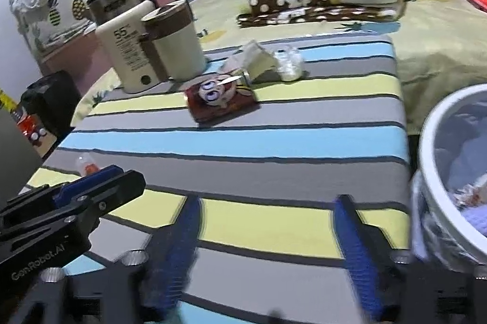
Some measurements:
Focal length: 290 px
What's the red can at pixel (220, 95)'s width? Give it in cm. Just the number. 5.5
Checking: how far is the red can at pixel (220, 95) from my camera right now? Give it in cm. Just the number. 35.4
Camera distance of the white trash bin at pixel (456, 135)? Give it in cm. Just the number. 28.7
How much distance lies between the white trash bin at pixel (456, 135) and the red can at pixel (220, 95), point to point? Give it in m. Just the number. 0.291
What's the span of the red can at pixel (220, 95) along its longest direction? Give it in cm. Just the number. 8.3
